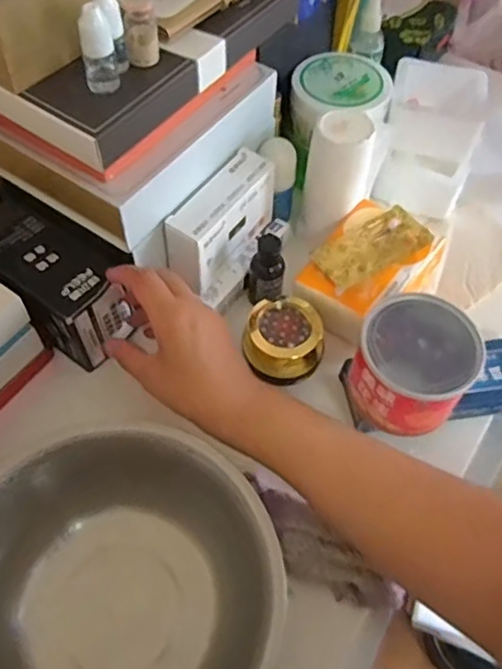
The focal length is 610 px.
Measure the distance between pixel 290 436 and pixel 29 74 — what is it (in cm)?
28.8

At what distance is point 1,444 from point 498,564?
510mm

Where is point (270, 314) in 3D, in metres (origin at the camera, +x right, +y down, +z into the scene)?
(0.016, -0.017, 0.493)

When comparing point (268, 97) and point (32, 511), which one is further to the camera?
point (268, 97)

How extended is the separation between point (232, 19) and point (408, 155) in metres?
0.240

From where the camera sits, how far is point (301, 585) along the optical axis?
17.13 inches

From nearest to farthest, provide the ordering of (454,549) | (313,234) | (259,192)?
1. (454,549)
2. (259,192)
3. (313,234)

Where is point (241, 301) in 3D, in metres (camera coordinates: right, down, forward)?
(-0.009, -0.032, 0.564)

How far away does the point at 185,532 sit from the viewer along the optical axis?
0.432 m

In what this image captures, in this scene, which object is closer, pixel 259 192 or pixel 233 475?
pixel 233 475

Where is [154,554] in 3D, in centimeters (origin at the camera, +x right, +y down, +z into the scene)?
(-6.8, 15.3, 43.4)

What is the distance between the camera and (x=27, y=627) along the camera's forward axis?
1.320ft

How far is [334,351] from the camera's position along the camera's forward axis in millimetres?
529

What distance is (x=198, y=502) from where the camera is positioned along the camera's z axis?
0.422 metres

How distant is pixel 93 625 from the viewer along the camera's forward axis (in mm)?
417

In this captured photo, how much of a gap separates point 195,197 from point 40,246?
13.0 centimetres

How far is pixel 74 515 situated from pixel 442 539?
9.51 inches

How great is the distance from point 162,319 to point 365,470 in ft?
0.546

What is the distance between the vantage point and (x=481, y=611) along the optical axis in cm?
36.3

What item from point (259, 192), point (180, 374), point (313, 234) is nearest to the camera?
point (180, 374)

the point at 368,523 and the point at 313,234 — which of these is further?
the point at 313,234

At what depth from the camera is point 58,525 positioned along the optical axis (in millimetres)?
420

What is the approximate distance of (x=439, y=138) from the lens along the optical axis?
578 millimetres
